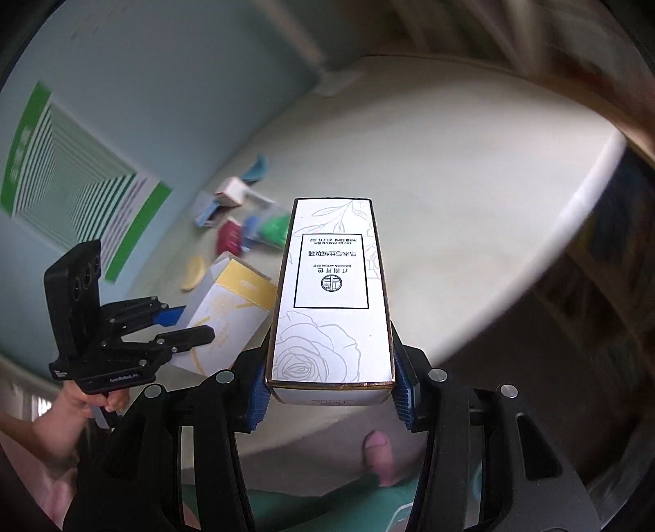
<question>How far does the point at [420, 152] lie from the point of view of this shot in cm?</question>
<answer>24.1 centimeters</answer>
<question>camera to the point at [242, 314] distance pls
Use cm.</question>
<answer>20.3 centimeters</answer>
<question>Is the point at [283, 238] nearer to the camera than the point at [177, 304], or the other way round?</question>
<answer>The point at [283, 238]</answer>
<question>From the camera, how far is the point at [179, 384] in cm?</question>
<answer>29.1 centimeters</answer>
<question>Estimate depth: the point at [354, 241]. Use cm.</question>
<answer>10.9 centimeters</answer>
